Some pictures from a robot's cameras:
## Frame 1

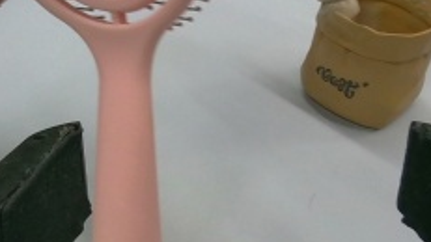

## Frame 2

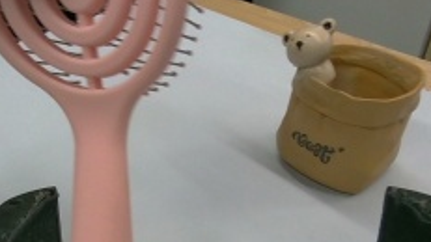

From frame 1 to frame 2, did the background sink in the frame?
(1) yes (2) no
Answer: 1
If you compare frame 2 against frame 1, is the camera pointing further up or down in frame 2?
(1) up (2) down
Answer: 1
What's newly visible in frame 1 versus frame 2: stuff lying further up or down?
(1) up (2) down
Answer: 2
